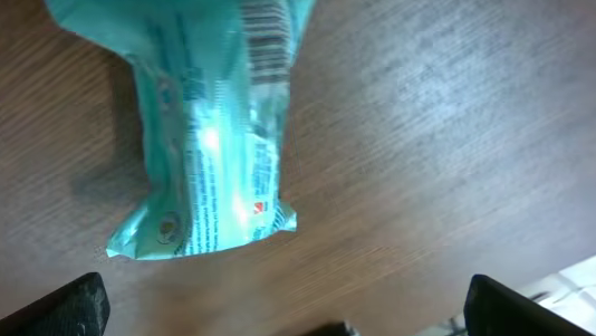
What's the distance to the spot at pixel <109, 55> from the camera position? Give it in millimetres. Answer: 132 mm.
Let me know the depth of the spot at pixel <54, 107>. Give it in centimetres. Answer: Somewhere near 14.0 cm.
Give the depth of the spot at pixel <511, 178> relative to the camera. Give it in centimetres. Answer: Close to 20.8 cm.
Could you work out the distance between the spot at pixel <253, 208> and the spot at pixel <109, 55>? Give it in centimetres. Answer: Straight line: 7.8 cm.
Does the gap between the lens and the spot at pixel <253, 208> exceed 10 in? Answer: no
